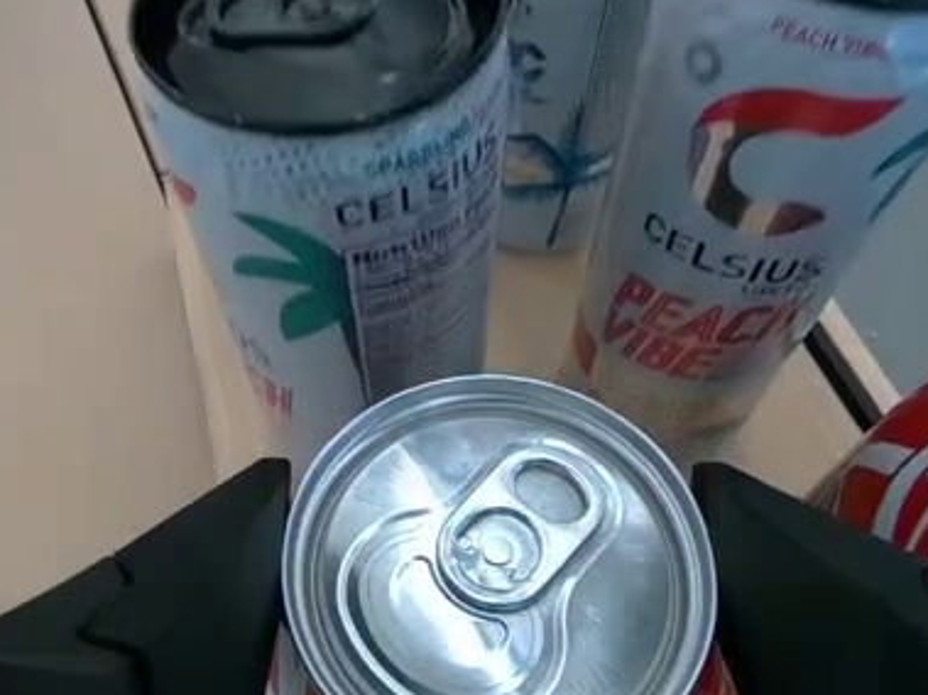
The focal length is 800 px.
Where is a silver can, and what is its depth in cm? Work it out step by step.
Location: (498, 556)
Edge pixels: (285, 587), (713, 587)
Apparent size = 713 − 285 = 428 px
Actual size ≈ 5.0 cm
Distance = focal length × actual size ÷ apparent size = 800 × 5.0 ÷ 428 = 9.3 cm
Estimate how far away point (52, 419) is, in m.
0.306
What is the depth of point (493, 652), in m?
0.089
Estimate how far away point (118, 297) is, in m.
0.337
